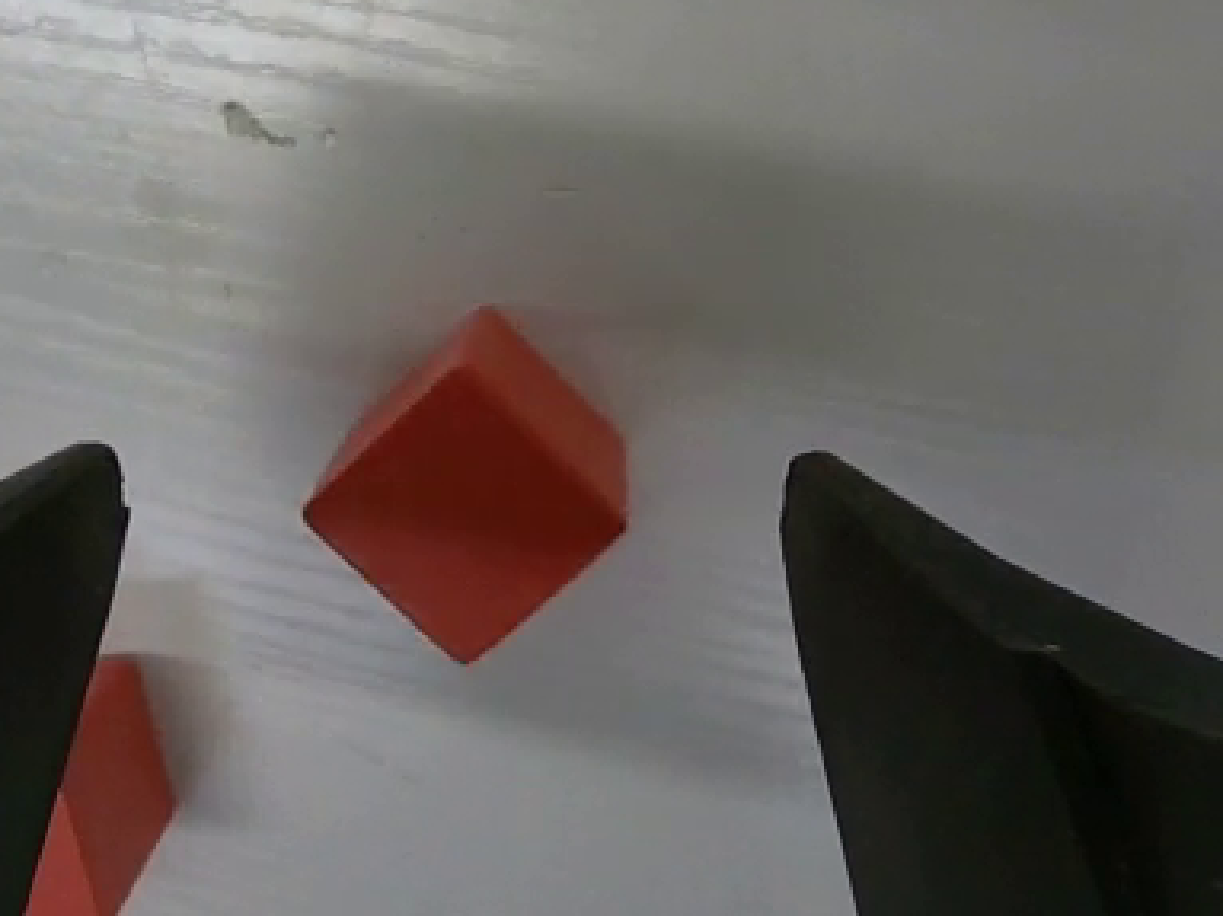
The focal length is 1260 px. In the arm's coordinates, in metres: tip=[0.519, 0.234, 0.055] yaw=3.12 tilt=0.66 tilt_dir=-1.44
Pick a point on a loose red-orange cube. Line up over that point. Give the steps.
Loose red-orange cube: at (467, 480)
Going straight down, the gripper lands at: (448, 473)
Gap right in the picture ~ 0.003 m
Gap up in the picture ~ -0.001 m
Picture right, in the arm's axes = (cos(yaw), sin(yaw)) = (cos(3.12), sin(3.12)) = (-1.000, 0.022)
Picture up, in the arm's axes = (-sin(yaw), cos(yaw)) = (-0.022, -1.000)
Move = gap right * picture right + gap up * picture up = 0.003 * (-1.000, 0.022) + (-0.001) * (-0.022, -1.000) = (-0.003, 0.001) m
Target = tip + move = (0.519, 0.234) + (-0.003, 0.001) = (0.516, 0.235) m
Distance to move = sqrt((-0.003)**2 + 0.001**2) = 0.003 m
Lined up before moving (within 0.02 m)? 0.003 < 0.02, so yes
